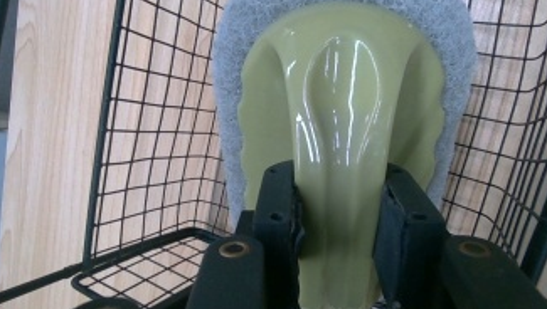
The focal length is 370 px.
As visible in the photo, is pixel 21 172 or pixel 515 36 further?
pixel 21 172

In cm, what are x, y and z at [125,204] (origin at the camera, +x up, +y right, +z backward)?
(-3.4, -10.0, -25.2)

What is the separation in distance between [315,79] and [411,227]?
0.040 metres

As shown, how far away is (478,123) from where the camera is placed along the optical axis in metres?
0.155

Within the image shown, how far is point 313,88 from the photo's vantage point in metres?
0.088

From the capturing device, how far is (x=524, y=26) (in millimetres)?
143

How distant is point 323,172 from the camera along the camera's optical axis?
0.089 m

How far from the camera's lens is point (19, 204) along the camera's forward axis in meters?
0.304

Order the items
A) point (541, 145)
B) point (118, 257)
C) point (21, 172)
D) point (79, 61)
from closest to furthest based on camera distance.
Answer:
point (541, 145), point (118, 257), point (79, 61), point (21, 172)

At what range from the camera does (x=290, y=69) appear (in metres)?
0.089

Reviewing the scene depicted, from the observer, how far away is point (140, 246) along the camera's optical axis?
0.573 feet

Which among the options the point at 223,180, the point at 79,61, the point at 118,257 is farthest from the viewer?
the point at 79,61

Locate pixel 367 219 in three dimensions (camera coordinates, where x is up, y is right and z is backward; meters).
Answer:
(-0.016, 0.024, -0.089)

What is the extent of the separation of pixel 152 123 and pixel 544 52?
209mm

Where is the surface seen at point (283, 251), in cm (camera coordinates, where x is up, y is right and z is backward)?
(-2.0, 0.2, -7.6)

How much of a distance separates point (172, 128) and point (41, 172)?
13.5 centimetres

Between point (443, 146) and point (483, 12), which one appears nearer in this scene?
point (443, 146)

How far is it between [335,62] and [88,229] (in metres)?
0.118

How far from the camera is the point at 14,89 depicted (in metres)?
0.298

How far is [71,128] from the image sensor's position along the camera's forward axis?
272 mm

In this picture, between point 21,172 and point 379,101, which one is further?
point 21,172

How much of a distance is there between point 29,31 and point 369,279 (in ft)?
1.014

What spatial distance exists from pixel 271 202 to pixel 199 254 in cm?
16.1
